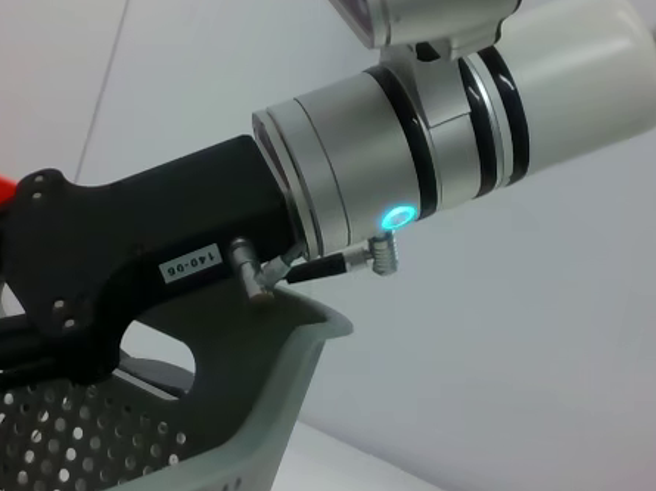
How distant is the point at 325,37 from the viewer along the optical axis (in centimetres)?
75.7

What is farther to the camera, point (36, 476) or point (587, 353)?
point (587, 353)

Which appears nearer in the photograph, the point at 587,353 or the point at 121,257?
the point at 121,257

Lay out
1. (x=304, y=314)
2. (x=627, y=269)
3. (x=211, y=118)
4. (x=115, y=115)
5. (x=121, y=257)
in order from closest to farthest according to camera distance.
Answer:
(x=121, y=257) < (x=304, y=314) < (x=115, y=115) < (x=211, y=118) < (x=627, y=269)

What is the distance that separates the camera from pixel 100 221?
289 millimetres

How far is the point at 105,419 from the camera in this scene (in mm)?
386

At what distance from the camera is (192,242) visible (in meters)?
0.286

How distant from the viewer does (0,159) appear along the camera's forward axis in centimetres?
48.0

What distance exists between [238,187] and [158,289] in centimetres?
4.3

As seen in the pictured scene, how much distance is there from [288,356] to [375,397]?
59.3 centimetres

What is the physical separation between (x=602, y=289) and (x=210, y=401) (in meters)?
0.509

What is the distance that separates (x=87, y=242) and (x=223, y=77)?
1.236 feet

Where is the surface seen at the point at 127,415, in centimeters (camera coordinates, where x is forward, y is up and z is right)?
(38.1, -7.3, -8.6)

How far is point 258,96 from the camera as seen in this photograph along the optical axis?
2.274 feet

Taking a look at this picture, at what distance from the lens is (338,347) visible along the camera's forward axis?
87.1 centimetres

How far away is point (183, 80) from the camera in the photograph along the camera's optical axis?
60.2 cm

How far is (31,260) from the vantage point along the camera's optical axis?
0.287m

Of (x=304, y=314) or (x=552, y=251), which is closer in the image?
(x=304, y=314)

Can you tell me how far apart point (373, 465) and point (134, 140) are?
395 mm

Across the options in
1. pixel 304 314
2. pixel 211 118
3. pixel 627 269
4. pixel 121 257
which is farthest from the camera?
pixel 627 269

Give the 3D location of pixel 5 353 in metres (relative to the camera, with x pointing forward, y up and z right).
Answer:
(0.283, -0.035, -0.104)

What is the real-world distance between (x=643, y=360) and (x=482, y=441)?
15.4 cm

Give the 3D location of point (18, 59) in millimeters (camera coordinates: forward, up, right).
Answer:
(471, 99, -164)
